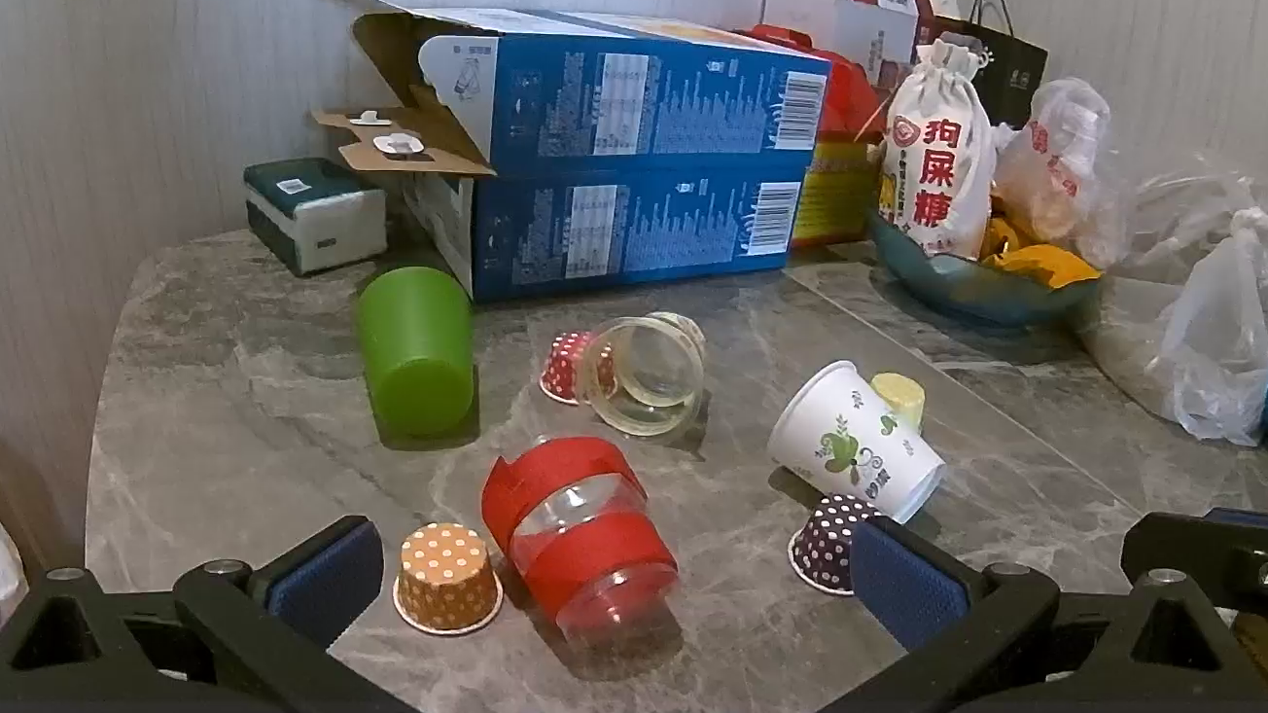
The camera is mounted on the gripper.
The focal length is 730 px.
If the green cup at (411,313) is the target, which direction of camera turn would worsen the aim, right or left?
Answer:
right
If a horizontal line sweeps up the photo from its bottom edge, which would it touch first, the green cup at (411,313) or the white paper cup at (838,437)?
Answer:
the white paper cup
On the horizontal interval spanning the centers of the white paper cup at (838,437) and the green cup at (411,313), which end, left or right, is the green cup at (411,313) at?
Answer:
left
